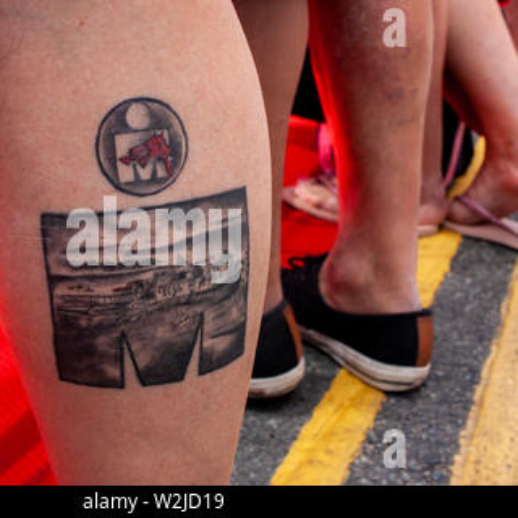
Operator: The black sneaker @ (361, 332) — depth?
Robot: Approx. 50.9 inches.
